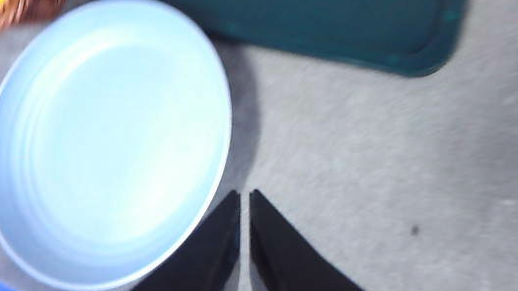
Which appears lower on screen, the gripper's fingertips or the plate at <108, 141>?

The gripper's fingertips

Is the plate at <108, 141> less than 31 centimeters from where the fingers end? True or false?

True

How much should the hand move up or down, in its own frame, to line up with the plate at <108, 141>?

Down: 7.6 centimeters

